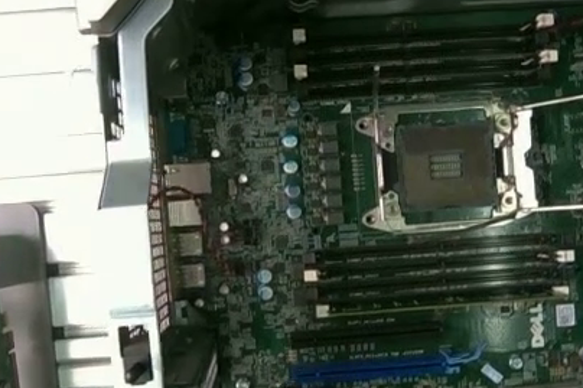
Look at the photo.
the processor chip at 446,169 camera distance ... 34 centimeters
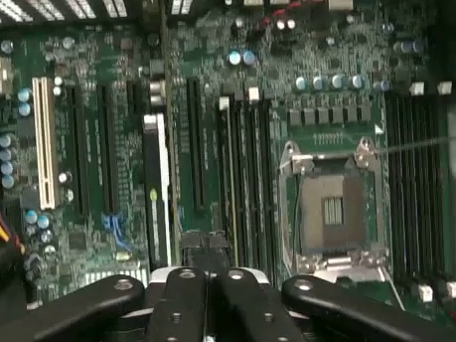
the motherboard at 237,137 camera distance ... 27 centimeters
